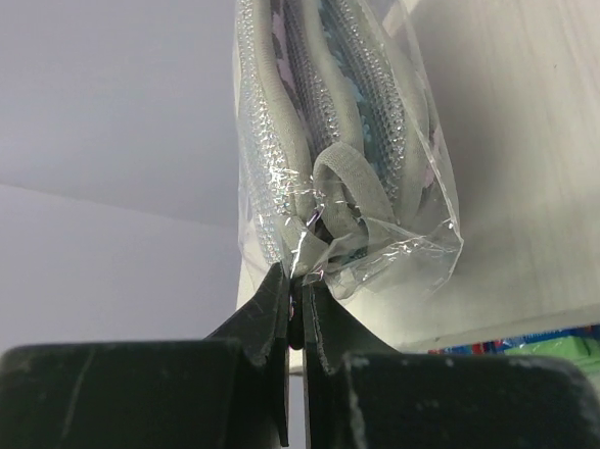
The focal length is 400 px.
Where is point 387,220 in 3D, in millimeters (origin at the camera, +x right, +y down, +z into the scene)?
(27, -1, 125)

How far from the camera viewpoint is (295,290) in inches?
4.58

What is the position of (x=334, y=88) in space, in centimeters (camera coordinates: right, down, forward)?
(1.1, -4.3, 12.8)

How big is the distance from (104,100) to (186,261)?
1.211 ft

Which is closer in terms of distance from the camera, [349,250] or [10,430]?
[10,430]

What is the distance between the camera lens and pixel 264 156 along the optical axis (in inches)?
5.11

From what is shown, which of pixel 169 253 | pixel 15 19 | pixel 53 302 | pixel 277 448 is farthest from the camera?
pixel 169 253

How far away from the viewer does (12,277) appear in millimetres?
716

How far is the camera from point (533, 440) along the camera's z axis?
29 mm

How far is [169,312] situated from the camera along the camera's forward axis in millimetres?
787

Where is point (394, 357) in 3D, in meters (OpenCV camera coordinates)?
(0.008, 0.011, 0.033)

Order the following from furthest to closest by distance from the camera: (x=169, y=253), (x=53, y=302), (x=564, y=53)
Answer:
(x=169, y=253) > (x=53, y=302) > (x=564, y=53)

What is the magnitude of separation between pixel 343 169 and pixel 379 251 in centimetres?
3.1

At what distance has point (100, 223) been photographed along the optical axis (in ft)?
2.619

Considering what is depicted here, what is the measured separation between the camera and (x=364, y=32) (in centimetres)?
13.4

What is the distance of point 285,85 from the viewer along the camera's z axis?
0.129 metres

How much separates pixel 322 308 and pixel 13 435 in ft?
0.243

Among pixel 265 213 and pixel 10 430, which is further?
pixel 265 213

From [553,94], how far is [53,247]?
0.839 m

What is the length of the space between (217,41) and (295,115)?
41.6 cm

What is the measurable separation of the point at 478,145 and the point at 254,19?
3.55 inches

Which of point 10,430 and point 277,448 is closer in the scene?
point 10,430

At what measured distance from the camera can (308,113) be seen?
0.129 metres
